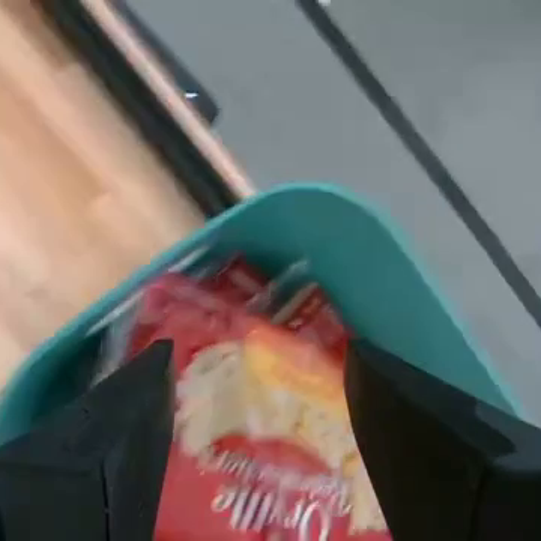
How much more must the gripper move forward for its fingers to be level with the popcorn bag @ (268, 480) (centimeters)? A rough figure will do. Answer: 5 centimeters
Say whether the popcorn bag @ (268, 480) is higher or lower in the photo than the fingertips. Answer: lower
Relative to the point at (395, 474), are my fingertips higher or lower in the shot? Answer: higher
